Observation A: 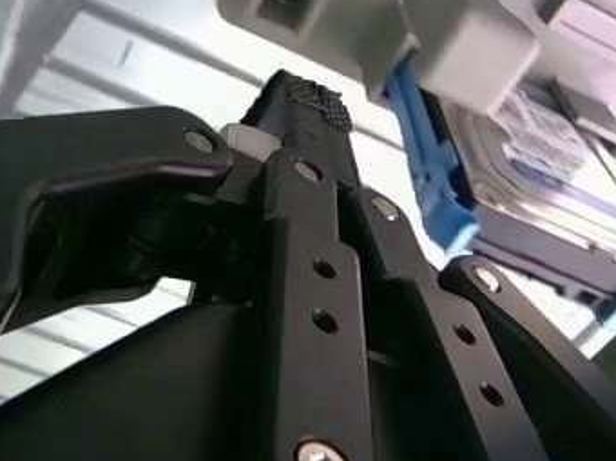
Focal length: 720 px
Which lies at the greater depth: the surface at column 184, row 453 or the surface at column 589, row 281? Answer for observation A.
the surface at column 589, row 281
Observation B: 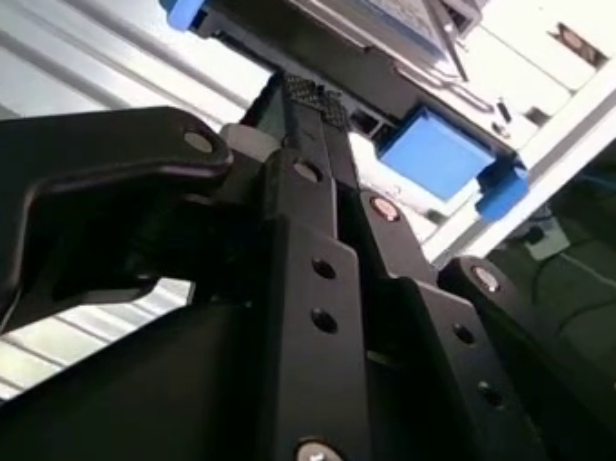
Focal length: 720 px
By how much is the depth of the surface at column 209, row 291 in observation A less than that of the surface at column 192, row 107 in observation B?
10.2 inches
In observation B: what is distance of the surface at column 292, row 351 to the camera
3.1 inches
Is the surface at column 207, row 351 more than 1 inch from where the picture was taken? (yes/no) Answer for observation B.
yes
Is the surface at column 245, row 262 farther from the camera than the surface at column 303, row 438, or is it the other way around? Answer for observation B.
the surface at column 245, row 262
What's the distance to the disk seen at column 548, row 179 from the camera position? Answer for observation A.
10.7 inches
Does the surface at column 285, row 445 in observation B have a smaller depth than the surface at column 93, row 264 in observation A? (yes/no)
yes
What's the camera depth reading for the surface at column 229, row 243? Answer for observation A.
4.3 inches
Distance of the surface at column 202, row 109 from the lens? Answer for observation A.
15.1 inches
